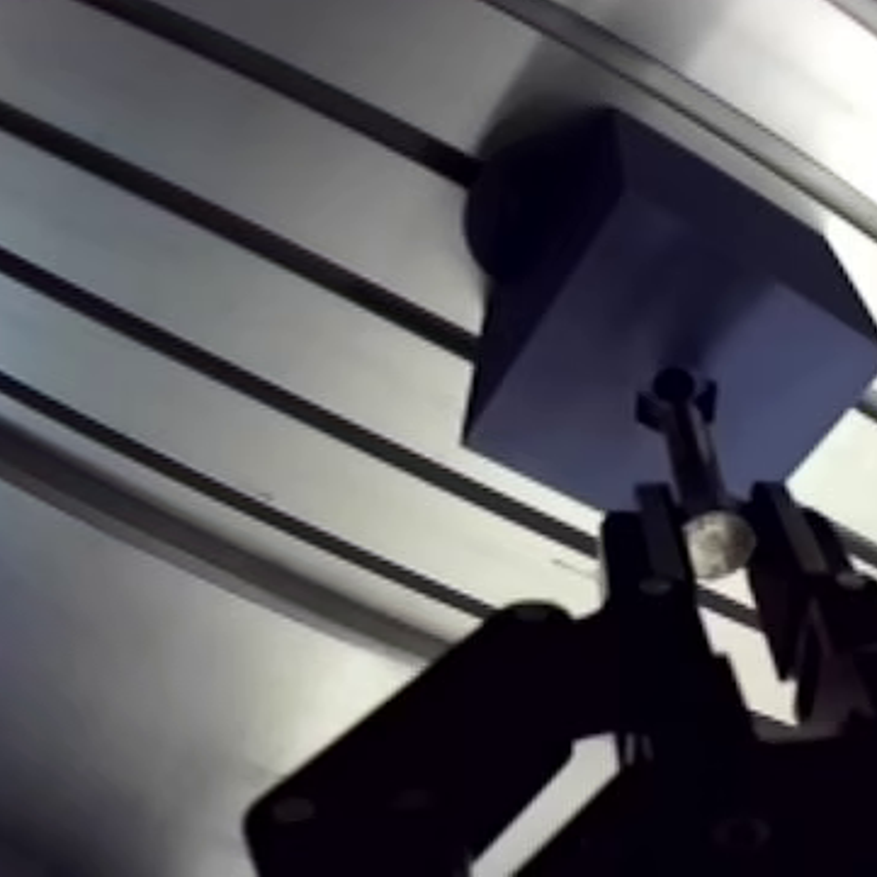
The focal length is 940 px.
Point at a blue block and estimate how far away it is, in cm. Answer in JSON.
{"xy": [579, 304], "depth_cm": 20.0}
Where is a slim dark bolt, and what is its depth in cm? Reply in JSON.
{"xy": [683, 462], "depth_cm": 18.3}
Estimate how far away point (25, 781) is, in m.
0.431
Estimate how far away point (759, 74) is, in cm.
23.6
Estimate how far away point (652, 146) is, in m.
0.226
